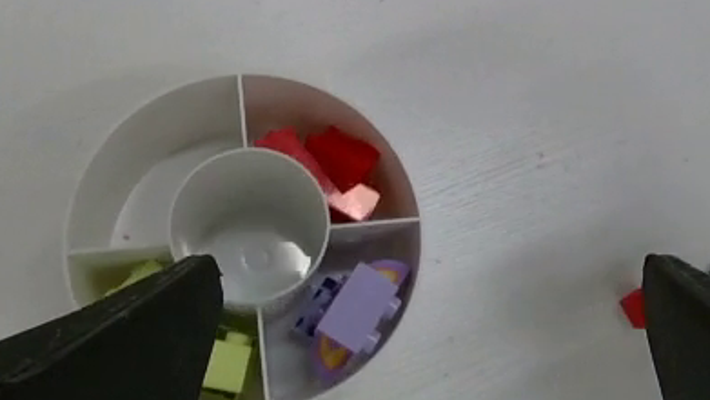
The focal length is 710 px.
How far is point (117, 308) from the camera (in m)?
0.112
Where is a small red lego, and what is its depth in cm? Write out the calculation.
Location: (349, 160)
Opposite edges: (326, 130), (367, 181)
Size in pixels = sqrt((367 - 326)**2 + (181 - 130)**2) = 65 px
Actual size ~ 3.3 cm
Depth = focal length * actual size / size in pixels = 710 * 3.3 / 65 = 36.0 cm
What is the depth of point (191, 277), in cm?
13.8
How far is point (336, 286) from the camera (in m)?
0.303
